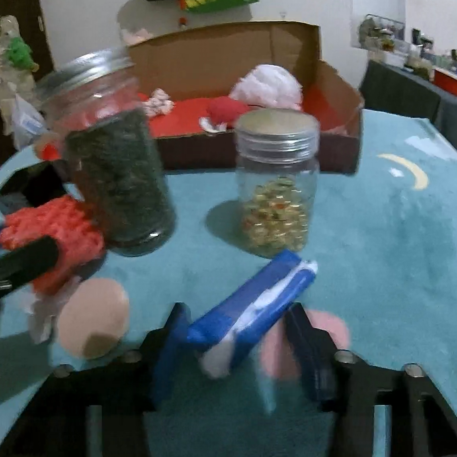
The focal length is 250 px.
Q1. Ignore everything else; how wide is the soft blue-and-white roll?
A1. approximately 2.4 cm

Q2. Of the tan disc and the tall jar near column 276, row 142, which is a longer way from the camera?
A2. the tan disc

